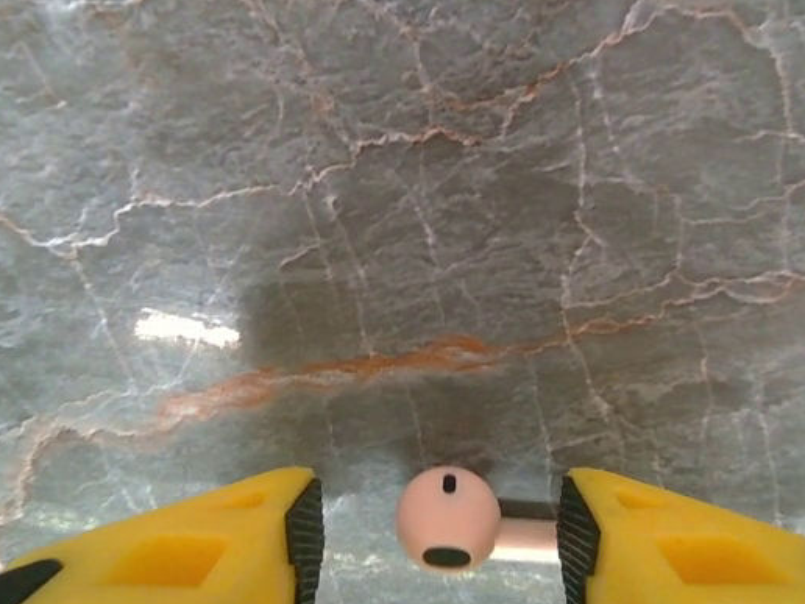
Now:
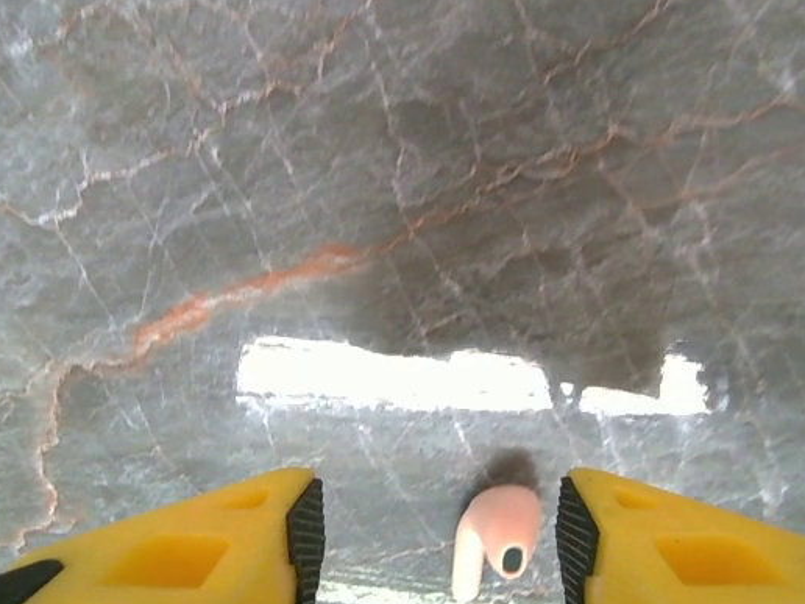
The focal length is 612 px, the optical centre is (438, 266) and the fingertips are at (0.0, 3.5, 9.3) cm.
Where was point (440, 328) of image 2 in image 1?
[571, 447]
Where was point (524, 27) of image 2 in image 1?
[784, 124]
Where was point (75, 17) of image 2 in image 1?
out of view
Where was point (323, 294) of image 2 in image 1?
[436, 391]
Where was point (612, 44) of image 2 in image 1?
out of view
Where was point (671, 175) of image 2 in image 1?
out of view
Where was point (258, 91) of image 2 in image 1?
[412, 133]
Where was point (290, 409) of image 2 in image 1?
[355, 513]
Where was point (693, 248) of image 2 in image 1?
out of view
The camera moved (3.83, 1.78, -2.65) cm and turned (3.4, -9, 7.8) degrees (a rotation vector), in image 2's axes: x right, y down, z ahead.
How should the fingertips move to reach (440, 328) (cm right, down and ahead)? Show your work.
In image 1: (571, 447)
Lens distortion: small
With the camera's turn undone = (571, 447) rotated by (-3.4, 9, -7.8) degrees = (708, 470)
Parallax in x = 708 − 440 = 268 px
Pixels from centre = 708 − 438 = 270 px
Depth = (focal length × move right − pixels from centre × move ahead) / parallax = (612 × 3.83 − 270 × (-2.65)) / 268 = (2343.96 − (-715.5)) / 268 = 3059.46 / 268 = 11.4 cm
Right of the camera = (x − centre x) × depth / focal length = (440 − 438) × 11.4 / 612 = 0.0 cm
Down from the camera = (y − centre y) × depth / focal length = (328 − 266) × 11.4 / 612 = 1.2 cm
Offset = (right, down, depth) − fingertips = (0.0, 1.2, 11.4) − (0.0, 3.5, 9.3) = (0.0, -2.3, 2.1) cm
If I closed now, would that point be between the fingertips? no
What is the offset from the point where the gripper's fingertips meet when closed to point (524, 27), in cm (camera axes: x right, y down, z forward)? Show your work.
In image 1: (784, 124)
Lens distortion: small
With the camera's turn undone = (784, 124) rotated by (-3.4, 9, -7.8) degrees = (894, 92)
Parallax in x = 894 − 524 = 370 px
Pixels from centre = 894 − 438 = 456 px
Depth = (focal length × move right − pixels from centre × move ahead) / parallax = (612 × 3.83 − 456 × (-2.65)) / 370 = (2343.96 − (-1208.4)) / 370 = 3552.36 / 370 = 9.6 cm
Right of the camera = (x − centre x) × depth / focal length = (524 − 438) × 9.6 / 612 = 1.3 cm
Down from the camera = (y − centre y) × depth / focal length = (27 − 266) × 9.6 / 612 = -3.7 cm
Offset = (right, down, depth) − fingertips = (1.3, -3.7, 9.6) − (0.0, 3.5, 9.3) = (1.3, -7.2, 0.3) cm
If I closed now, would that point be between the fingertips? no
